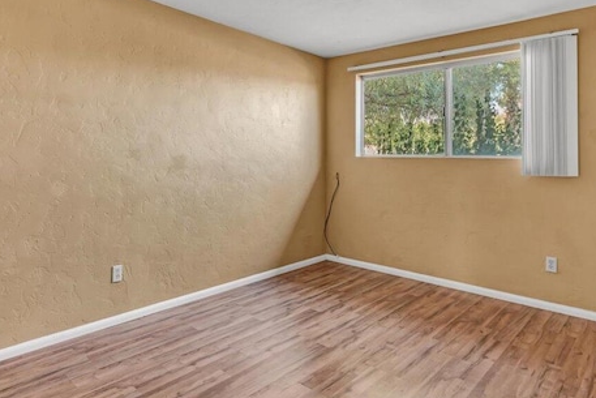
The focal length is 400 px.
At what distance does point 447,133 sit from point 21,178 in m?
3.60

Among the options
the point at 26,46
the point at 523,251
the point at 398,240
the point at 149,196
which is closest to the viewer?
the point at 26,46

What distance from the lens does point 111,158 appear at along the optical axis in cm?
270

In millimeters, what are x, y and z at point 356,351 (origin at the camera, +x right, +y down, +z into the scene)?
(356, 957, 2641)

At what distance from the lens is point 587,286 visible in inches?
132

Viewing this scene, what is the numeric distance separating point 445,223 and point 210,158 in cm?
232

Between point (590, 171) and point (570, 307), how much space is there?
3.53 ft

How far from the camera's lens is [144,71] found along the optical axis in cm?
284

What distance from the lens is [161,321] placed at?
9.62 ft

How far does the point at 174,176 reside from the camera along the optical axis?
10.2ft

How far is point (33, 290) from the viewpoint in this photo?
7.79 ft

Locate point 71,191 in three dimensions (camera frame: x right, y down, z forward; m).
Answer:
(-1.52, -0.05, 2.50)

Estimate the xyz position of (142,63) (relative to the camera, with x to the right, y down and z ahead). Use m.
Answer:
(-1.18, -1.03, 2.83)

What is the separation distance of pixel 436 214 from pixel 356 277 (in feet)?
3.30

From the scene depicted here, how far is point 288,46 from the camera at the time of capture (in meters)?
4.13

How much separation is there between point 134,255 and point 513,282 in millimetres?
3165

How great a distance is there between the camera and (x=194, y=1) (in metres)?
2.89

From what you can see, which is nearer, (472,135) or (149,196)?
(149,196)

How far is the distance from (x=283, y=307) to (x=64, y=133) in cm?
212

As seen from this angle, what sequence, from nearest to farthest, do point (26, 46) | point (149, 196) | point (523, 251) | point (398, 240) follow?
point (26, 46) < point (149, 196) < point (523, 251) < point (398, 240)

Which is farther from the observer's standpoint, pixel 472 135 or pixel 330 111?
pixel 330 111

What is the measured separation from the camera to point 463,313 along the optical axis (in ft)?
11.0

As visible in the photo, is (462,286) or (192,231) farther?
(462,286)
